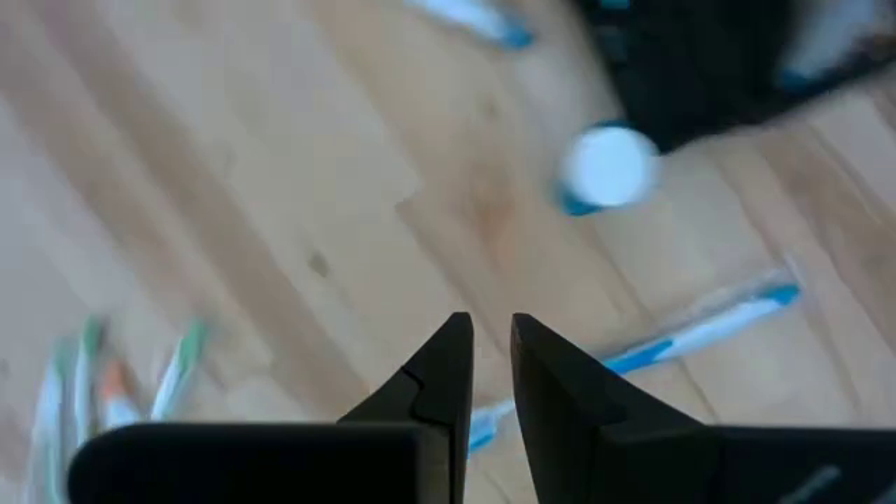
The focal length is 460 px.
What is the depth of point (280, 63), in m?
0.23
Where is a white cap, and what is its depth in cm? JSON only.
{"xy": [611, 165], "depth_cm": 12.7}
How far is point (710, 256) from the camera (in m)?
0.21
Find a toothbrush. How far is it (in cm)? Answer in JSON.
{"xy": [723, 324], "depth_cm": 20.9}
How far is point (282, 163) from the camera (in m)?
0.24
